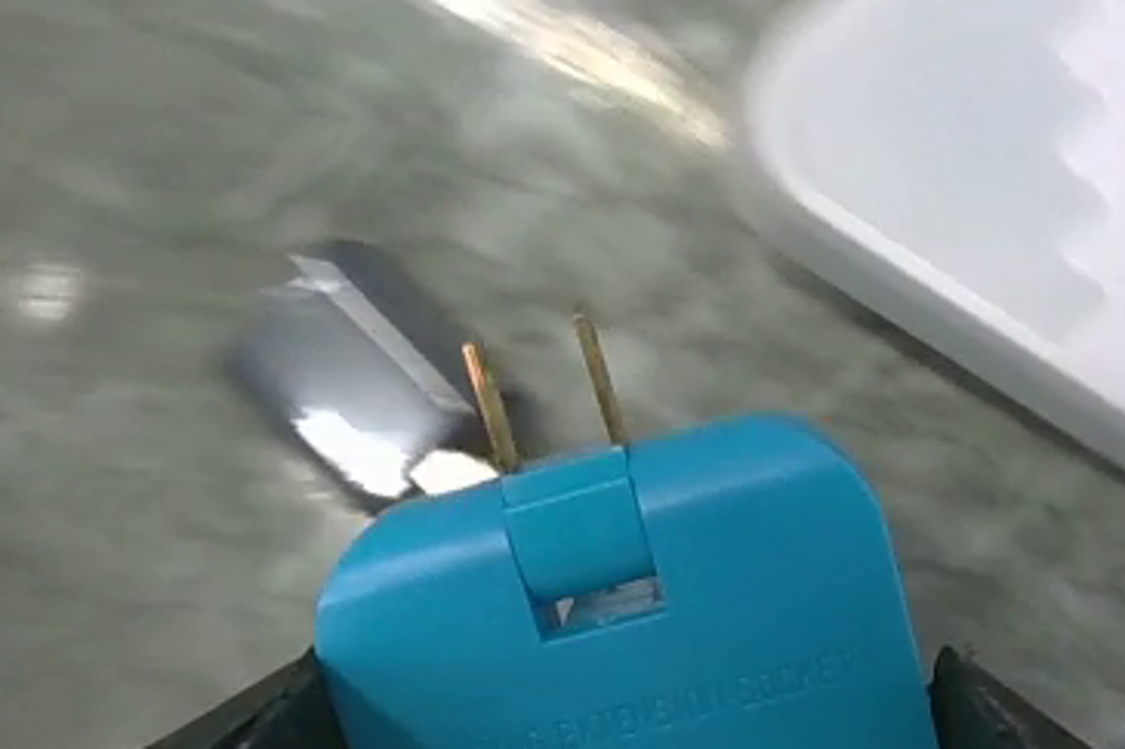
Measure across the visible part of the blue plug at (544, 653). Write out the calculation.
True span ≈ 6.4 cm
Edge pixels: (336, 711), (892, 557)
Span in pixels = √((892 − 336)² + (711 − 557)²) = 577 px
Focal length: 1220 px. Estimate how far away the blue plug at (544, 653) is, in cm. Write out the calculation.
Depth = focal length × true span ÷ span in pixels = 1220 × 6.4 ÷ 577 = 13.5 cm
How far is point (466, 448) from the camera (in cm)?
18.2
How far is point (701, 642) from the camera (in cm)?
13.2
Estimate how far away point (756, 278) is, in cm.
19.6
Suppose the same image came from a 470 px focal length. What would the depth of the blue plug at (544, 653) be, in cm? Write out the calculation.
Depth = focal length × true span ÷ span in pixels = 470 × 6.4 ÷ 577 = 5.2 cm
